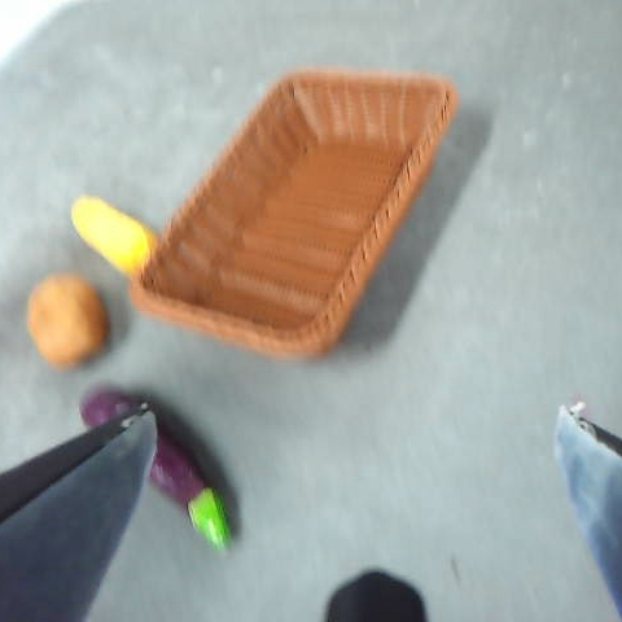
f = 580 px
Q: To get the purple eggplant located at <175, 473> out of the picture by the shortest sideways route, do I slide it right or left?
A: left
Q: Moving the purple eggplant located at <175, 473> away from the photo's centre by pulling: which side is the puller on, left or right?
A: left
